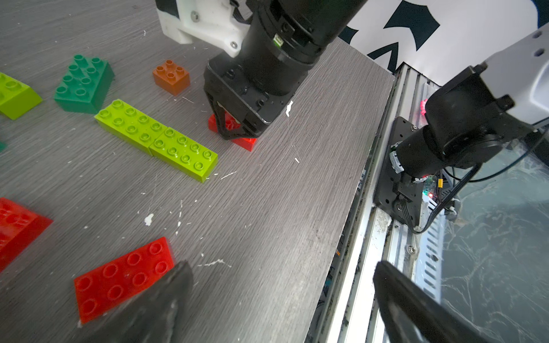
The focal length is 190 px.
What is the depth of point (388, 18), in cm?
46.9
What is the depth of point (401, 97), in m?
0.45
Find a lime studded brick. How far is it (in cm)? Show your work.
Location: (121, 119)
Endpoints: (122, 138), (138, 110)
Size in the image = sqrt((138 - 122)^2 + (138 - 110)^2) = 32 px
Real size: about 3.4 cm
Distance = focal length * real size / size in the image = 190 * 3.4 / 32 = 20.2 cm
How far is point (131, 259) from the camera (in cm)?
15.9
